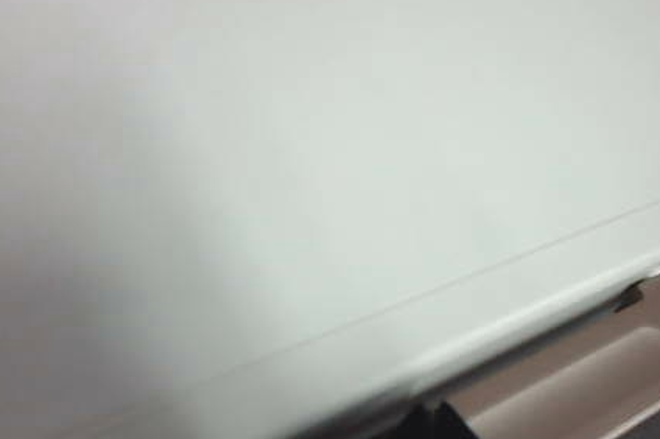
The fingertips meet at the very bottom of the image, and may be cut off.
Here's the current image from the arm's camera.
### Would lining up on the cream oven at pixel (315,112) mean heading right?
no

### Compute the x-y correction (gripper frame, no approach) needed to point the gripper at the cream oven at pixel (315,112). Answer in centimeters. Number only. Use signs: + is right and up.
-2.7, 4.6

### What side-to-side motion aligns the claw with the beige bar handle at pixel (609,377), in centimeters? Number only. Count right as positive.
3.7

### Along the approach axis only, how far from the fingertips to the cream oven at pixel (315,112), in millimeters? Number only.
50

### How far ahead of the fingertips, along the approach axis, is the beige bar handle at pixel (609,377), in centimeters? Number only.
3.0

